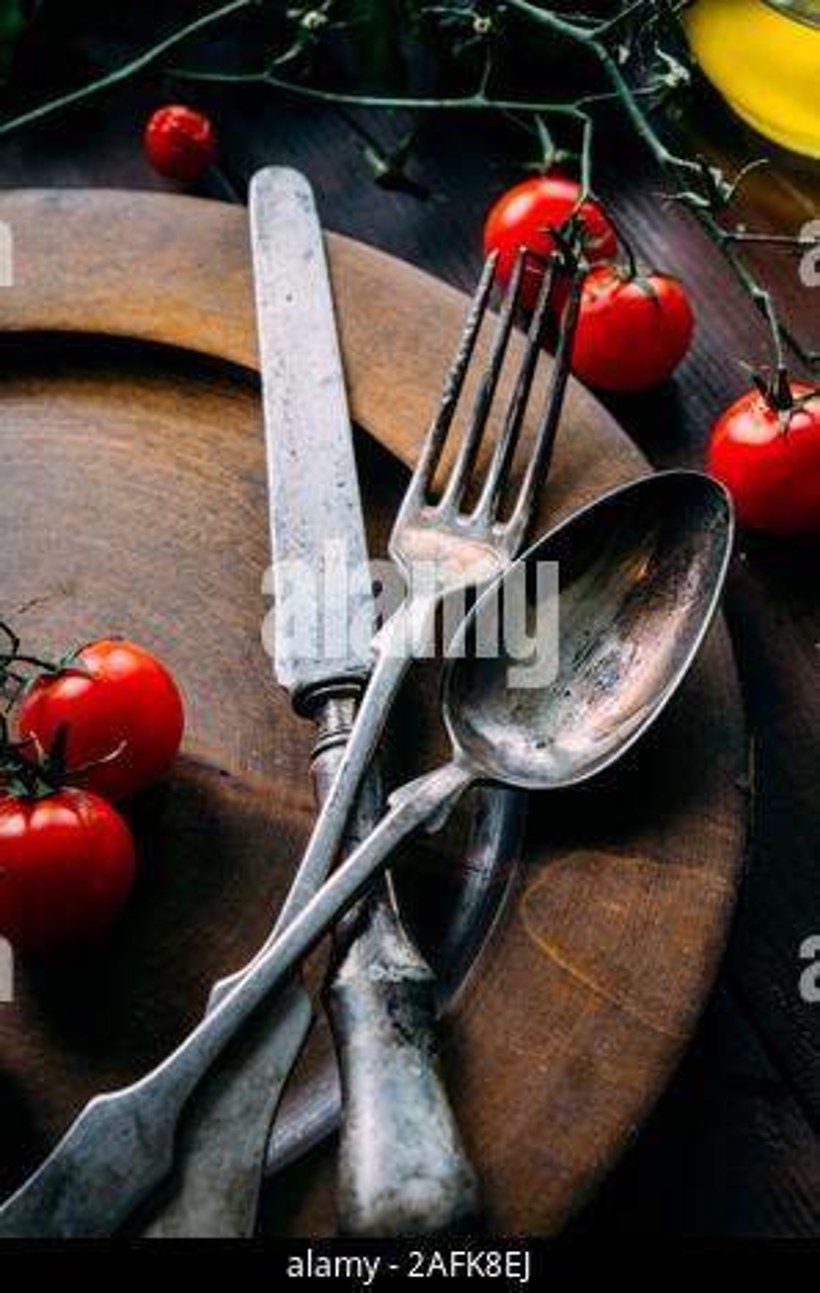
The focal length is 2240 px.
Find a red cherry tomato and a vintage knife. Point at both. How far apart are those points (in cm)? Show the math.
Red cherry tomato: at (108, 716), depth ~ 40.5 cm
Vintage knife: at (326, 697), depth ~ 41.7 cm
Difference in the image plane ~ 3.9 cm
Depth difference = 41.7 - 40.5 = 1.2 cm
Total distance = sqrt(difference in the image plane**2 + depth difference**2) = sqrt(3.9**2 + 1.2**2) = 4.1 cm
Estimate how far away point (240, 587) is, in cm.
45.0
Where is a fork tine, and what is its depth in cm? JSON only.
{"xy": [548, 422], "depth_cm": 44.7}
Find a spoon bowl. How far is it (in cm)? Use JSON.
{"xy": [590, 634], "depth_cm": 42.2}
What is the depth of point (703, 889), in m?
0.403
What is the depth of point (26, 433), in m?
0.474
